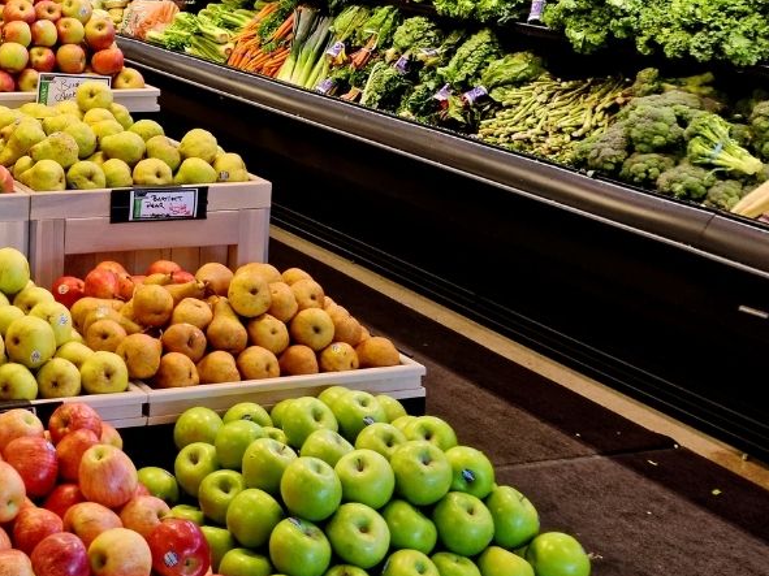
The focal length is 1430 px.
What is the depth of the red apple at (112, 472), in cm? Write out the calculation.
Edges: (108, 444), (108, 508)
Physical size ≈ 10.0 cm
Size in the image = 508 − 444 = 64 px
Depth = focal length × physical size ÷ size in the image = 1430 × 10.0 ÷ 64 = 223.4 cm
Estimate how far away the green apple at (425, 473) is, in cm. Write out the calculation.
Edges: (421, 441), (421, 506)
Physical size ≈ 10.6 cm
Size in the image = 506 − 441 = 65 px
Depth = focal length × physical size ÷ size in the image = 1430 × 10.6 ÷ 65 = 233.2 cm
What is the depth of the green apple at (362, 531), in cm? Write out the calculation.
Edges: (358, 503), (358, 567)
Physical size ≈ 9.9 cm
Size in the image = 567 − 503 = 64 px
Depth = focal length × physical size ÷ size in the image = 1430 × 9.9 ÷ 64 = 221.2 cm
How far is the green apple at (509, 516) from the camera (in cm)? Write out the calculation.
Edges: (510, 486), (510, 548)
Physical size ≈ 10.4 cm
Size in the image = 548 − 486 = 62 px
Depth = focal length × physical size ÷ size in the image = 1430 × 10.4 ÷ 62 = 239.9 cm
